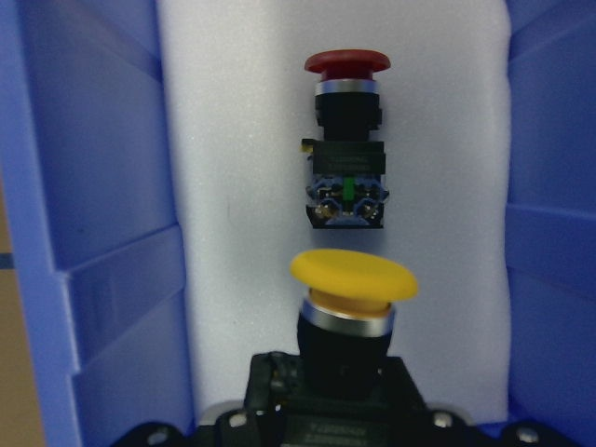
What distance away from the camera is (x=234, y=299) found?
22.9 cm

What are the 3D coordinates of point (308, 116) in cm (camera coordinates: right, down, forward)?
(0.4, -5.5, 21.8)

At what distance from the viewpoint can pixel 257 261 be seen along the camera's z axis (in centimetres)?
22.7

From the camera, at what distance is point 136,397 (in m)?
0.164

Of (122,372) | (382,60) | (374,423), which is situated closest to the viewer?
(374,423)

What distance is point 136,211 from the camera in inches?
6.94

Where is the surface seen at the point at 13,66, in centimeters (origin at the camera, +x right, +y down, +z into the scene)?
(-7.5, -4.1, 11.2)

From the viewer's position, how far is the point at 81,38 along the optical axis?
0.467 feet

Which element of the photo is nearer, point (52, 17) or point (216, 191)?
point (52, 17)

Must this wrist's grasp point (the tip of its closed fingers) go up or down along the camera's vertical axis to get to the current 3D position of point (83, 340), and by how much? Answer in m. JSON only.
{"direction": "up", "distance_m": 0.023}

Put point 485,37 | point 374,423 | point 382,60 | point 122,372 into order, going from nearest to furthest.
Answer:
1. point 374,423
2. point 122,372
3. point 382,60
4. point 485,37

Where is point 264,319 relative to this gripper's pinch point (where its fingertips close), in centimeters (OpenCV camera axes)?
(-3.2, -0.7, 7.0)

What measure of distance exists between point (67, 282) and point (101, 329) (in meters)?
0.025

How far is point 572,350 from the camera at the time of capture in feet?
0.588

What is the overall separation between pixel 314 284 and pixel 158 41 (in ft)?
0.500

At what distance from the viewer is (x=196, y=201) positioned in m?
0.223

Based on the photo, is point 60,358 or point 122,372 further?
point 122,372

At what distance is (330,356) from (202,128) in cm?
13.8

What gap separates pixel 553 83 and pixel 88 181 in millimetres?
186

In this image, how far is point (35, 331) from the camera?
122 mm

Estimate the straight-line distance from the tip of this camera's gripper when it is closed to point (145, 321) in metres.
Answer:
0.079

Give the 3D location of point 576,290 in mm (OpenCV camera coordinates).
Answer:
(110, 26, 172)

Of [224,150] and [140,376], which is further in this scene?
[224,150]

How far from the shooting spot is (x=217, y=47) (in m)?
0.214

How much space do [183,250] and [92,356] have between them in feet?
0.313

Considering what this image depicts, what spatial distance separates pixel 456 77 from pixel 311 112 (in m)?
0.075

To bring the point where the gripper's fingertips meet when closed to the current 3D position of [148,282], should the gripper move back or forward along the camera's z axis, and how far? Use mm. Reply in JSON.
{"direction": "forward", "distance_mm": 19}
